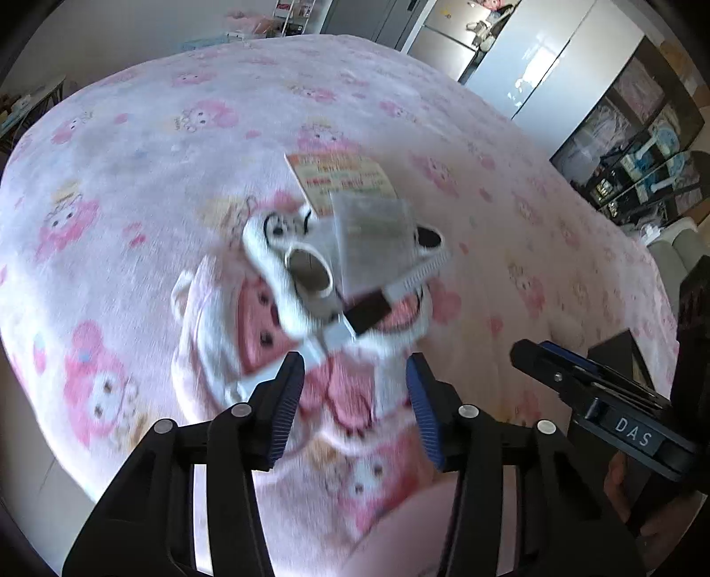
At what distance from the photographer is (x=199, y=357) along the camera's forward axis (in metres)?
0.137

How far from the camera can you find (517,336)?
10.82 inches

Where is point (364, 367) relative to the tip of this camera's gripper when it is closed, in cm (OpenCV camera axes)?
(0.8, 2.4, 7.0)

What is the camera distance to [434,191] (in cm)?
34.2

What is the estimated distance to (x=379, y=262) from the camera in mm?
213

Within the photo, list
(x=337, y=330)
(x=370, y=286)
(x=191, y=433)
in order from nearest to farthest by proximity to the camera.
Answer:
(x=191, y=433)
(x=337, y=330)
(x=370, y=286)

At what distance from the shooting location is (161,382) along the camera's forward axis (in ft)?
0.444

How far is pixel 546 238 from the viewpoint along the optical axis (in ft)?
1.416

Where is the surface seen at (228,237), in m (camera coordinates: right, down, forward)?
(-0.101, -0.043, 0.202)

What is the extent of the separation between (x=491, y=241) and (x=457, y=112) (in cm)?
51.4

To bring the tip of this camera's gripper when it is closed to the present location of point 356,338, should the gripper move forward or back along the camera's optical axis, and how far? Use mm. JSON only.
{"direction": "forward", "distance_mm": 58}

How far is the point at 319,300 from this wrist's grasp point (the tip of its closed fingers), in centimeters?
7.2

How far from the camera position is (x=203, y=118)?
25.5 cm

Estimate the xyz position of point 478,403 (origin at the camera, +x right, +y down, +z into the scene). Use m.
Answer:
(0.115, 0.105, 0.218)

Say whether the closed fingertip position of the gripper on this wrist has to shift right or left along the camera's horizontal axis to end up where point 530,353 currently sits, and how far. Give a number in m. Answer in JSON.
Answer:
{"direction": "right", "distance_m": 0.103}

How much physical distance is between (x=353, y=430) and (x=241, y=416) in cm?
11.9

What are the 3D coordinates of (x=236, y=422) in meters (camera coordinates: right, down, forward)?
(-0.034, 0.038, 0.067)

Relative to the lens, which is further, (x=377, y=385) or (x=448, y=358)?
(x=448, y=358)

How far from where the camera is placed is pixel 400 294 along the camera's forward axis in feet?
0.734

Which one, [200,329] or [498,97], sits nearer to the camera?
[200,329]

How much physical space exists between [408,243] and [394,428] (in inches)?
6.27

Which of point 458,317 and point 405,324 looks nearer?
point 405,324

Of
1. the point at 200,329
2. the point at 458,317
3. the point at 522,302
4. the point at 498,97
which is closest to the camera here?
the point at 200,329

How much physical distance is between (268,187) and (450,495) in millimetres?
323

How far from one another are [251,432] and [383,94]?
24.73 inches

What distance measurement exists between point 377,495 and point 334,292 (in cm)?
15.5

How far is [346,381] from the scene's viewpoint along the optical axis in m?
0.189
